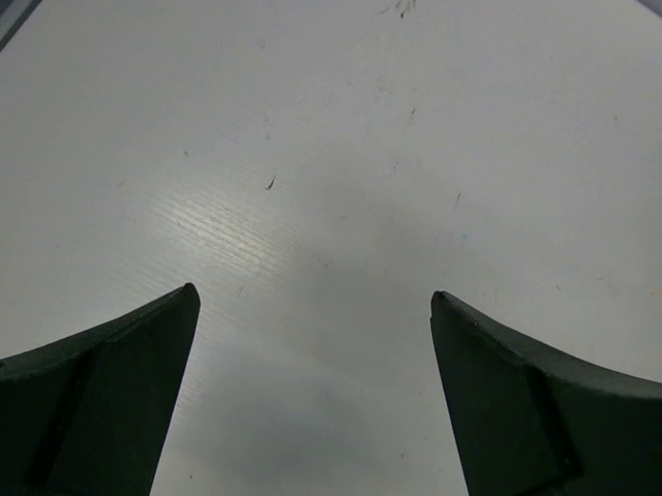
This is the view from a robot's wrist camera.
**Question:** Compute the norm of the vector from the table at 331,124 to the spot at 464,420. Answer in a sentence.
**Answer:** distance from the table at 331,124 to the spot at 464,420 is roughly 11.1 inches

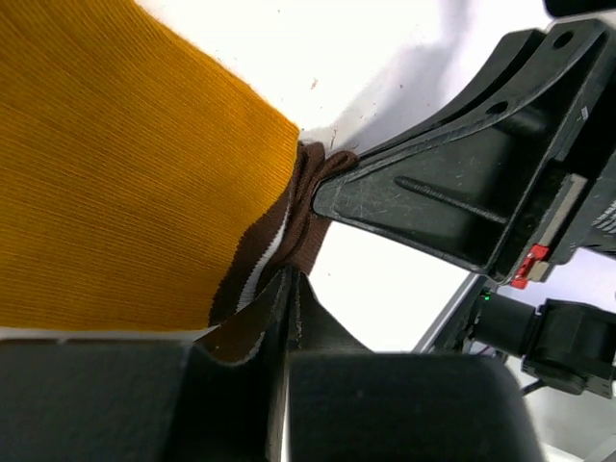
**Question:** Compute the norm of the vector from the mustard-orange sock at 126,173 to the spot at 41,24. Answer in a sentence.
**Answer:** distance from the mustard-orange sock at 126,173 to the spot at 41,24 is roughly 1.5 inches

